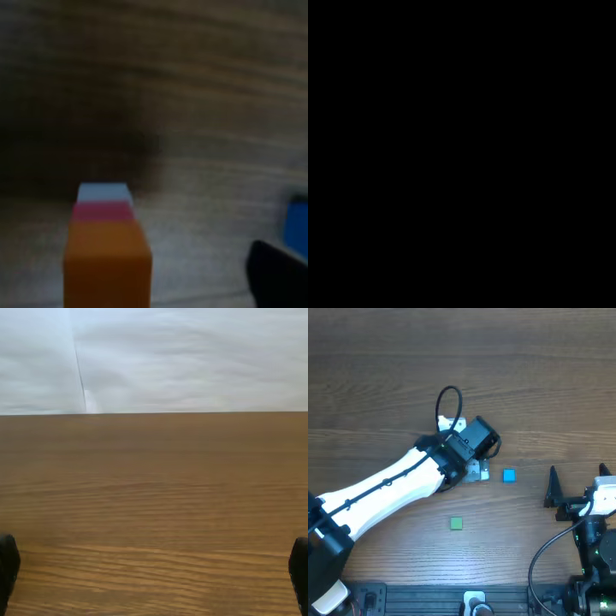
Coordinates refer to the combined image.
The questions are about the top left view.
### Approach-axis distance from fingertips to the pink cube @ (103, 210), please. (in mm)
21 mm from the fingertips.

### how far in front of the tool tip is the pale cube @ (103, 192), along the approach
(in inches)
Close to 1.8 in.

